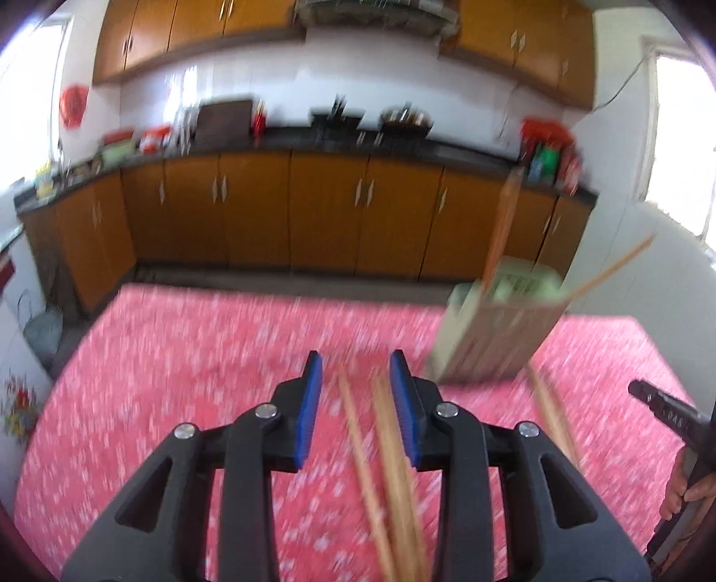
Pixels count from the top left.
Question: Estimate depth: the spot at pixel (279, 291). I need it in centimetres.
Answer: Maybe 149.1 cm.

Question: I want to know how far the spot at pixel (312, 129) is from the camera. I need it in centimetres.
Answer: Roughly 159.1 cm from the viewpoint.

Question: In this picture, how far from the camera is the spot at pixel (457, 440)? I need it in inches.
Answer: Approximately 2.5 in.

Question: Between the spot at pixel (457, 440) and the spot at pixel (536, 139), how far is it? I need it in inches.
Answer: Estimated: 86.4 in.

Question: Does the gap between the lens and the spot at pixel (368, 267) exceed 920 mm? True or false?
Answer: True

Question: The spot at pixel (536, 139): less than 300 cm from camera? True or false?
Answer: True

